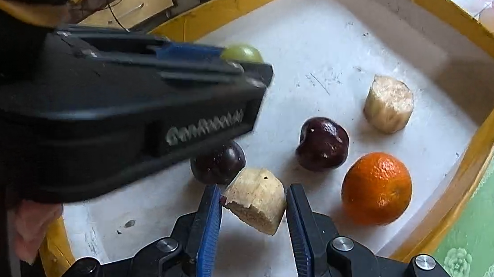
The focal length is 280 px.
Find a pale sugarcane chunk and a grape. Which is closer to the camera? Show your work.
Pale sugarcane chunk: at (256, 200), depth ~ 10.6 cm
Grape: at (241, 52), depth ~ 15.6 cm
Depths: 10.6 < 15.6
Closer: pale sugarcane chunk
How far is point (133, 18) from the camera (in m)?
1.44
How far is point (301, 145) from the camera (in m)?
0.14
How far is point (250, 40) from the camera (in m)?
0.20
